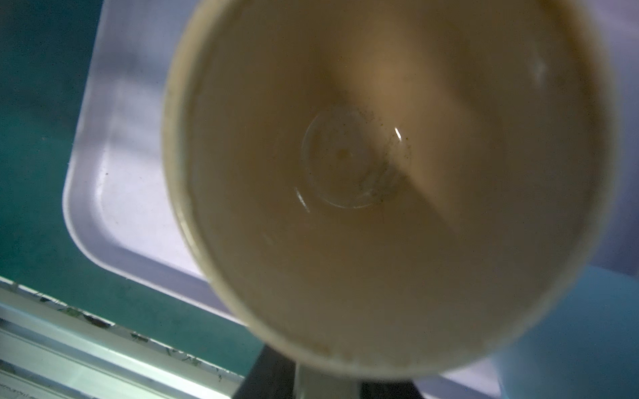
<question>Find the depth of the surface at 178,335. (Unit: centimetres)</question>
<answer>15.8cm</answer>
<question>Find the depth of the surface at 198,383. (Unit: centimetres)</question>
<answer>16.4cm</answer>
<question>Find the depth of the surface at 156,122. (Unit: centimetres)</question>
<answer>13.1cm</answer>
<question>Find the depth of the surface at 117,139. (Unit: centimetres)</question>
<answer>13.3cm</answer>
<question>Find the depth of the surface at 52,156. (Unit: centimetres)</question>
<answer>14.0cm</answer>
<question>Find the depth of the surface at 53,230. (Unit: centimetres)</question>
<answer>14.9cm</answer>
